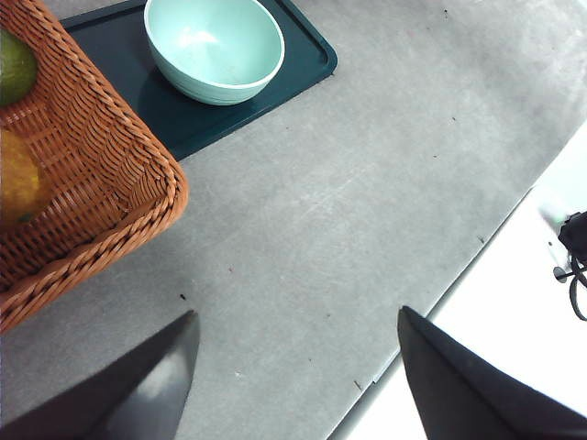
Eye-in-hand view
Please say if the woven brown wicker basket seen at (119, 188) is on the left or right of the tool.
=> left
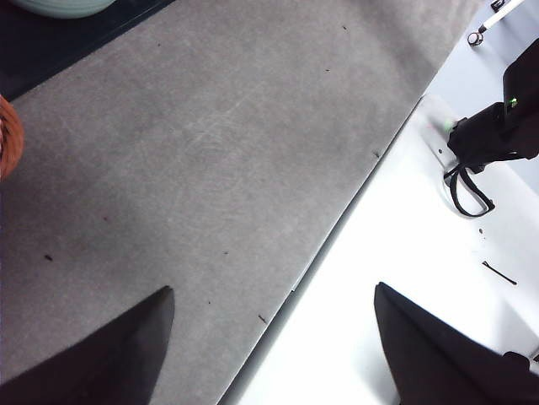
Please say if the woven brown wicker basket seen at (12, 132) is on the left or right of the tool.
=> left
